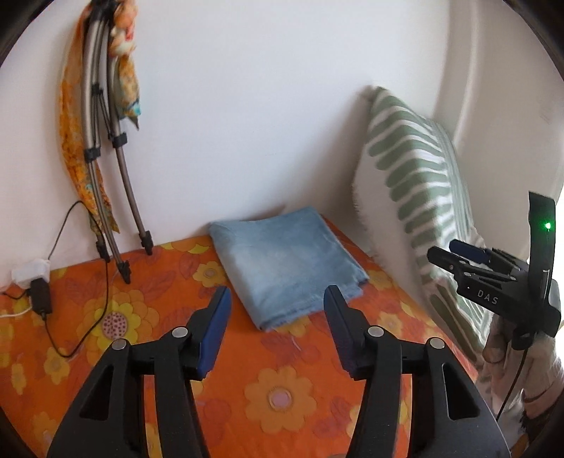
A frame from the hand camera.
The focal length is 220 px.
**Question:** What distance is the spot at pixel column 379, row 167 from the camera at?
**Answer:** about 18.9 in

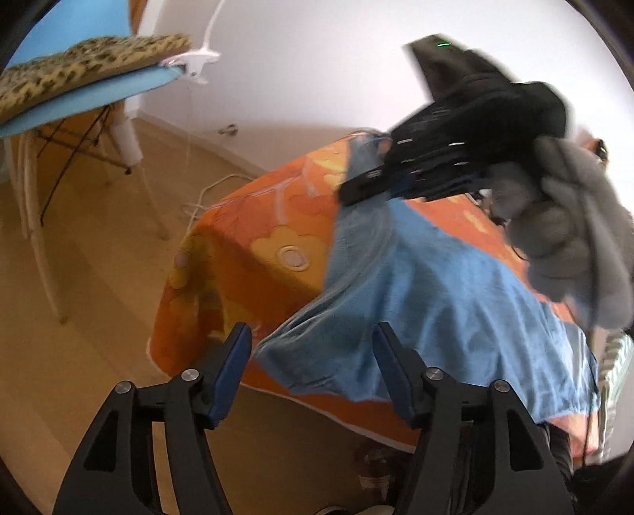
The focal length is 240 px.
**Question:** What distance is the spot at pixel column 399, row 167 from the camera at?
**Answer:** about 5.2 in

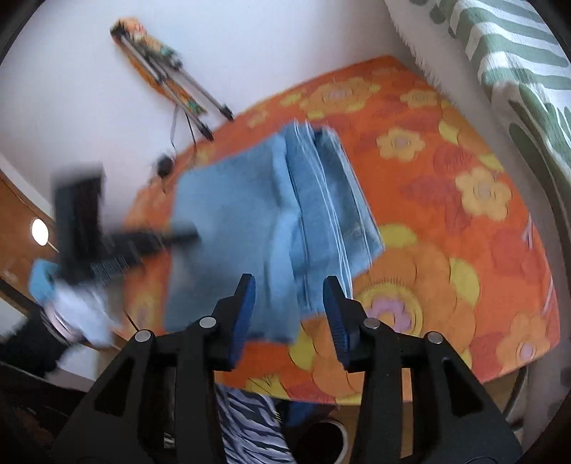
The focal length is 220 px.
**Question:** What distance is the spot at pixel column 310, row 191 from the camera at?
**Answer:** about 9.2 in

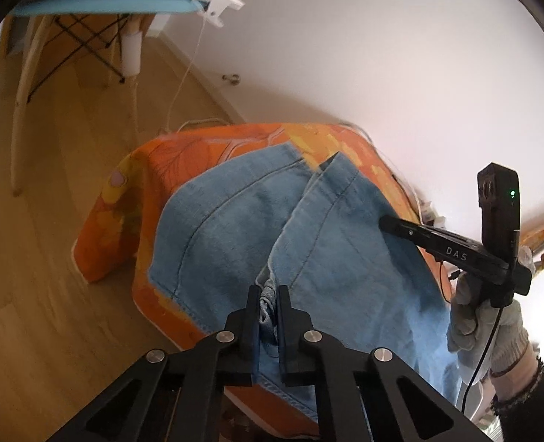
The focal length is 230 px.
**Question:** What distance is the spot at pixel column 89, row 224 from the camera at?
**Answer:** about 7.9 in

